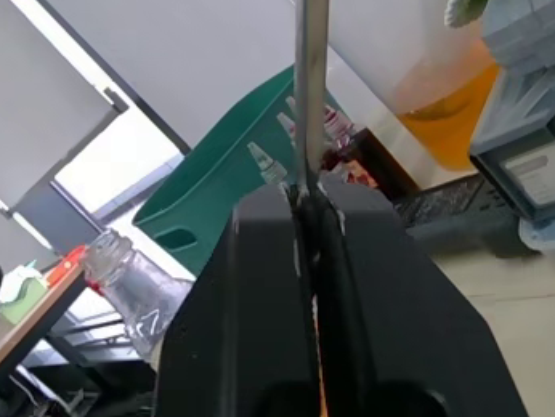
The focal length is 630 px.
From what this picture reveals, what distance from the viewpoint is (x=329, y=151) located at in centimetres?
60.4

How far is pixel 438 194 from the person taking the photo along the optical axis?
0.526m

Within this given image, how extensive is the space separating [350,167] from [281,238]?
52.5cm

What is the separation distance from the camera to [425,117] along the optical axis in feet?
1.850

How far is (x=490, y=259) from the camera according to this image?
462 millimetres

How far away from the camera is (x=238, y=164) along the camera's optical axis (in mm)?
609

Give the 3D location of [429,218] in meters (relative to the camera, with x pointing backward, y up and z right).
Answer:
(-0.505, -0.007, 0.118)

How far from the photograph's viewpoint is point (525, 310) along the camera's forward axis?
0.403m

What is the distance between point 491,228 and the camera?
16.76 inches

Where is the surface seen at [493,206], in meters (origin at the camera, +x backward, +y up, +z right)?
(-0.436, 0.002, 0.145)

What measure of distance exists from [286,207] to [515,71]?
1.123ft

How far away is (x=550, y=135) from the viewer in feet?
1.143

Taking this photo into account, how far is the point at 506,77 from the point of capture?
1.397ft

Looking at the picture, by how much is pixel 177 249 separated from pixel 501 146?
0.389 metres

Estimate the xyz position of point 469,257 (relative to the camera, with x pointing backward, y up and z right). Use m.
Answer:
(-0.478, -0.035, 0.140)

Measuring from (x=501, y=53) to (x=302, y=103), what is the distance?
32.9cm
